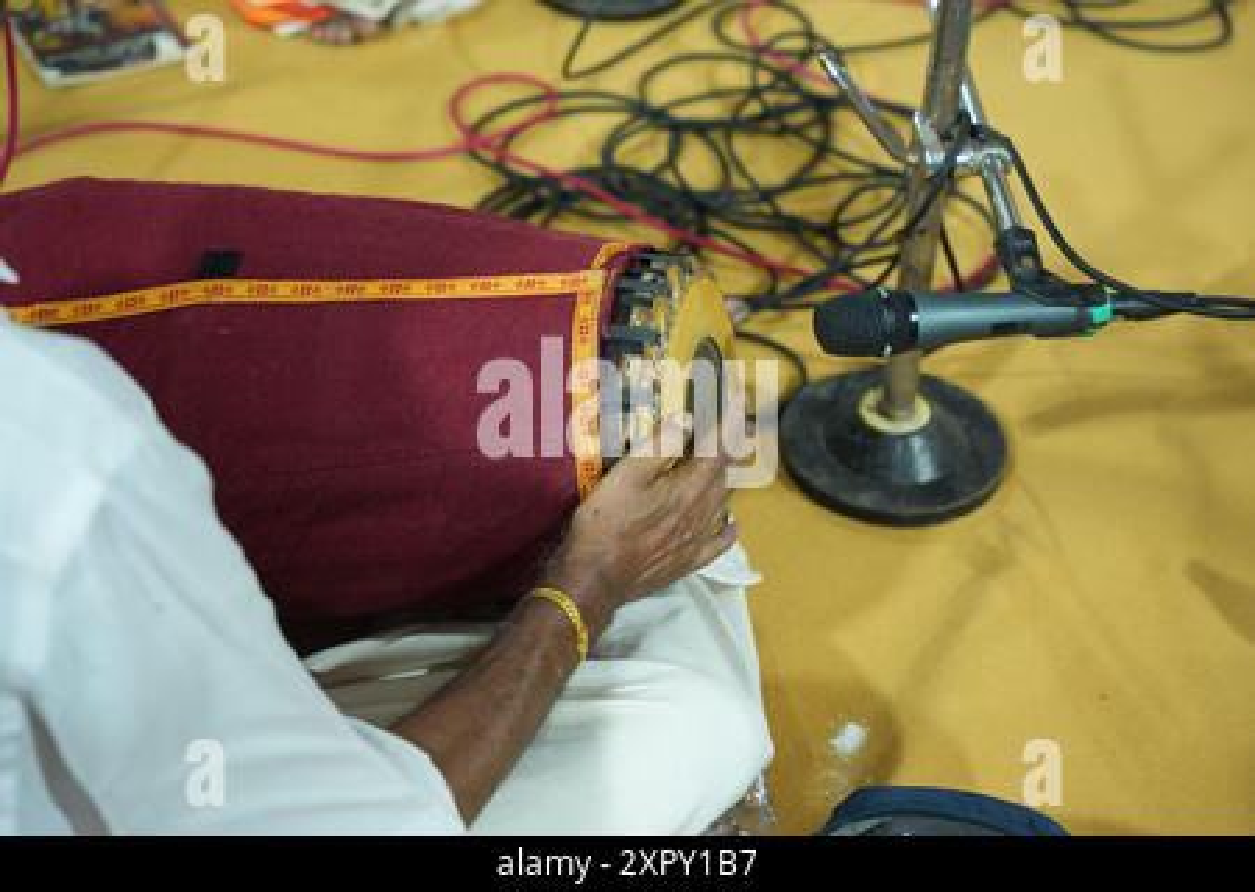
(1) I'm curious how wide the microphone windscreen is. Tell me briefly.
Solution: Maybe 0.05 m.
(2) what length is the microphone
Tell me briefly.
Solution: My estimate is 0.23 m.
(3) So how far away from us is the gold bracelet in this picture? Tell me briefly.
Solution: 1.21 m or so.
